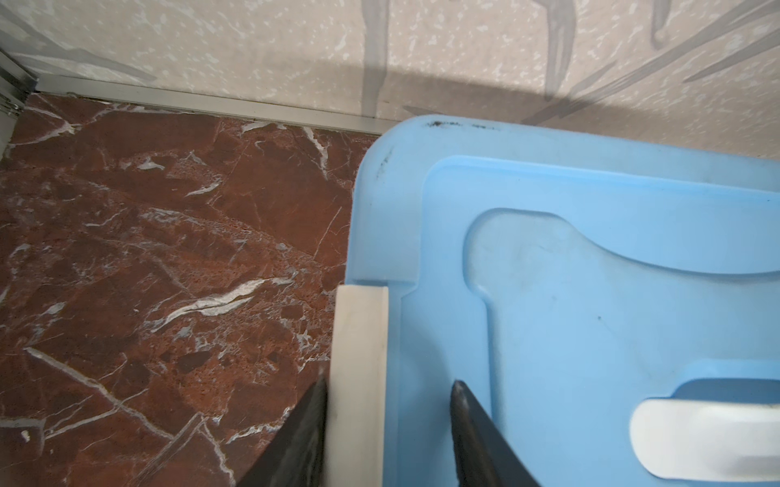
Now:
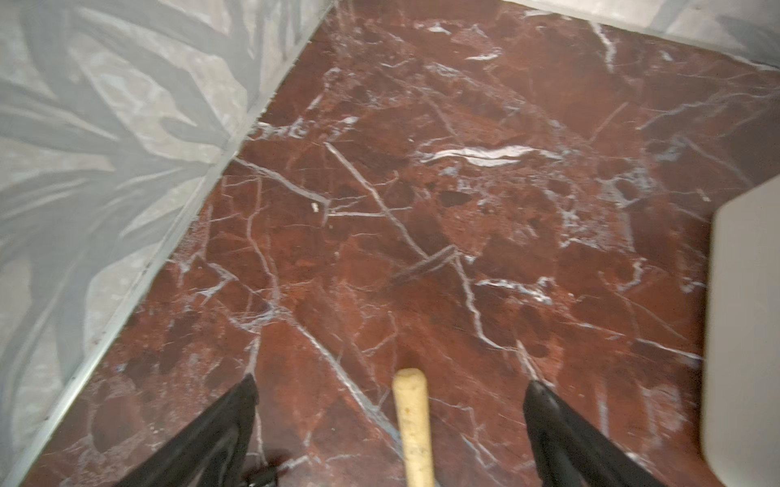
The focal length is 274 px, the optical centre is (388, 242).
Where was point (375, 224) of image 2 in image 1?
[107, 425]
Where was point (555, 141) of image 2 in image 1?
[284, 265]
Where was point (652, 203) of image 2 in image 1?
hidden
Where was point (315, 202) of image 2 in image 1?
[24, 430]
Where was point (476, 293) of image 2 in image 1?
[227, 452]
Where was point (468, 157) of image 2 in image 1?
[202, 310]
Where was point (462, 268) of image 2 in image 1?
[210, 433]
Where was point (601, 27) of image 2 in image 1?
[313, 132]
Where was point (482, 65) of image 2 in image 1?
[204, 199]
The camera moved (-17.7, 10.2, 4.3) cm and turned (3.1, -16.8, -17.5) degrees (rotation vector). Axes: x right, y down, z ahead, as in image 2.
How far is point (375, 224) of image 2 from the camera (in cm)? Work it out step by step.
In image 1: (107, 425)
Lens distortion: small, but non-square pixels can throw off triangulation
Depth ≈ 23.3 cm
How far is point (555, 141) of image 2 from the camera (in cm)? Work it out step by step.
In image 1: (284, 265)
Lens distortion: small
Corrected for the turn = (284, 265) rotated by (-3.1, 16.8, 17.5) degrees = (364, 259)
Disparity in x = 364 - 555 = -191 px
Pixels from centre = 364 - 388 = -24 px
Depth = (focal length × move right - pixels from centre × move ahead) / disparity = (274 × (-17.7) - (-24) × 4.3) / (-191) = (-4849.8 - (-103.2)) / (-191) = -4746.6 / (-191) = 24.9 cm
